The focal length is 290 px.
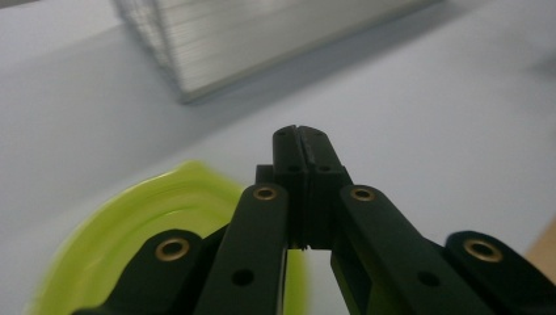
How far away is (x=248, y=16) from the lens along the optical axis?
0.32 meters

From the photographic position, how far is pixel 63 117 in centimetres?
23.8

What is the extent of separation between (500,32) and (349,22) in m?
0.21

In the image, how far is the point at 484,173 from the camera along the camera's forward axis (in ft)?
0.77

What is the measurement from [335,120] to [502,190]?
145 mm

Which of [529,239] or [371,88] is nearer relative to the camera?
[529,239]

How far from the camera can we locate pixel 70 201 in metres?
0.20

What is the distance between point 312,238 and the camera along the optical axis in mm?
88

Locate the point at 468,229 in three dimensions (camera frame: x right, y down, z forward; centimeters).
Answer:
(13.8, 5.2, 20.5)

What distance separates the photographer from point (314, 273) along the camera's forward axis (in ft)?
0.59

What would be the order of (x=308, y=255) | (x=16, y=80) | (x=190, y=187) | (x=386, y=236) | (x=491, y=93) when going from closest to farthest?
(x=386, y=236)
(x=190, y=187)
(x=308, y=255)
(x=16, y=80)
(x=491, y=93)

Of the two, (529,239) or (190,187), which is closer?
(190,187)

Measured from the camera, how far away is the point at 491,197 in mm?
221

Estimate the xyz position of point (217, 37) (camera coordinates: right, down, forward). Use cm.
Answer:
(-6.2, -12.3, 28.9)

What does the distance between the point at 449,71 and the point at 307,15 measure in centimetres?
16.9

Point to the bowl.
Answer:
(151, 217)

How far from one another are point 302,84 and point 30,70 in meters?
0.26

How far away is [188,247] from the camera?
0.06m
